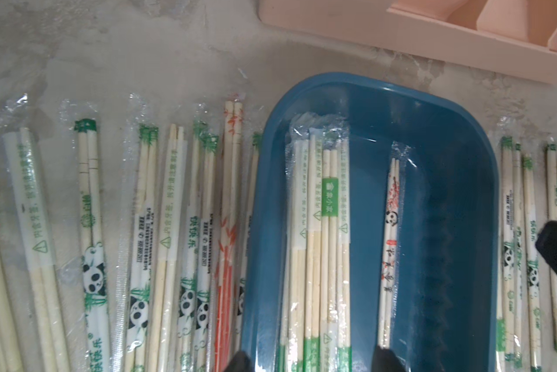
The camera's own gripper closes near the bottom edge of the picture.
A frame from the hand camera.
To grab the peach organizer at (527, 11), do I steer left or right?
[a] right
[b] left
[a]

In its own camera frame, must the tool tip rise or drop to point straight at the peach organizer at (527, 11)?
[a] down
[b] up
[b]

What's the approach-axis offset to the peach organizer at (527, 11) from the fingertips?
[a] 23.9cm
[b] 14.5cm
[a]

